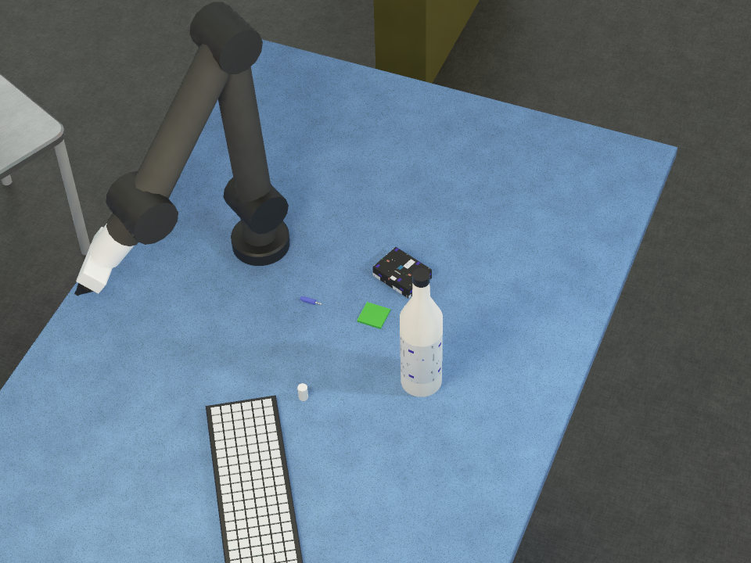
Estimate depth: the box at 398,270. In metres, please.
2.97
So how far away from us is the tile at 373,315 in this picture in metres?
2.92
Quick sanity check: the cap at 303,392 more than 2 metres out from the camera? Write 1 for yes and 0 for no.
1
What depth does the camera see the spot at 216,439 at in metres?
2.73
